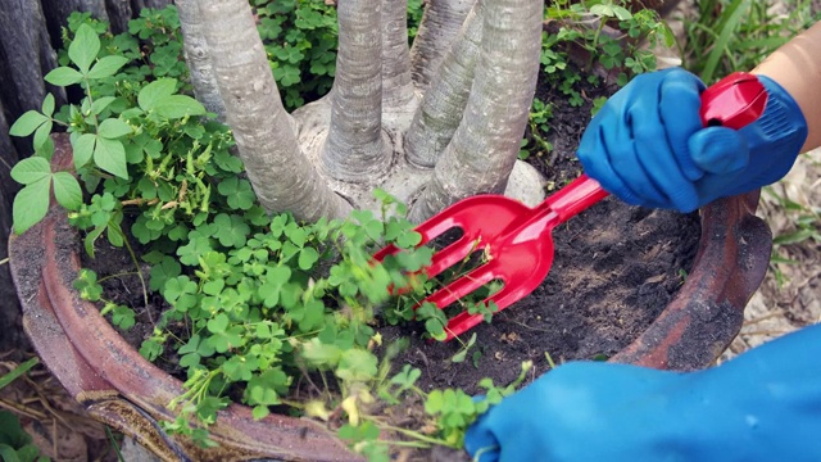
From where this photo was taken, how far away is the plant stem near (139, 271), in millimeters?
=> Along the camera's viewing axis, the plant stem near (139, 271) is 769 millimeters out.
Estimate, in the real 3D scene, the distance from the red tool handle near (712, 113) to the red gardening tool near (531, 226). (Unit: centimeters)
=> Measured in 3D, the distance from the red tool handle near (712, 113) to the red gardening tool near (531, 226) is 11.5 centimeters.
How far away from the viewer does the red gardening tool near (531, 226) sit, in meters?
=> Measured from the camera, the red gardening tool near (531, 226) is 0.764 meters away.
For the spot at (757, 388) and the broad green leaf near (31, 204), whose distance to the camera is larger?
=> Of the pair the spot at (757, 388) and the broad green leaf near (31, 204), the one farther out is the broad green leaf near (31, 204).
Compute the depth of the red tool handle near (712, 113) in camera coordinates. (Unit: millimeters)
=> The estimated depth of the red tool handle near (712, 113) from the camera is 725 millimeters.
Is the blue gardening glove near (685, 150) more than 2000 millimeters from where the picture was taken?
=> no
